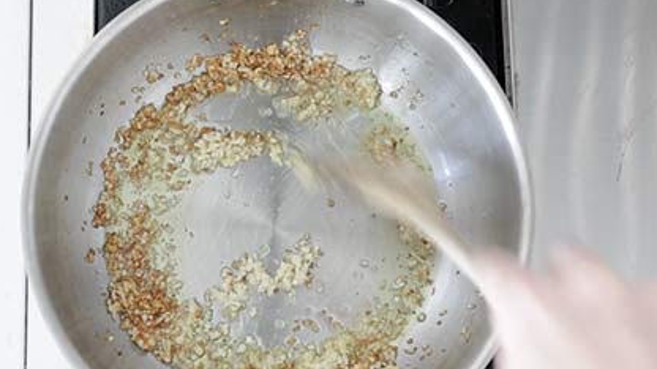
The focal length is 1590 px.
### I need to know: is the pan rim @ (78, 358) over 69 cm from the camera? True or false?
true

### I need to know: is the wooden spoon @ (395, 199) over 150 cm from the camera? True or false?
false

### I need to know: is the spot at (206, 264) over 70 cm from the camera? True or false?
true

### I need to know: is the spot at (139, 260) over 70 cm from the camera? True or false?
true

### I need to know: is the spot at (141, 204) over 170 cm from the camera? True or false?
false

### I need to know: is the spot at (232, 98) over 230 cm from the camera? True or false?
false

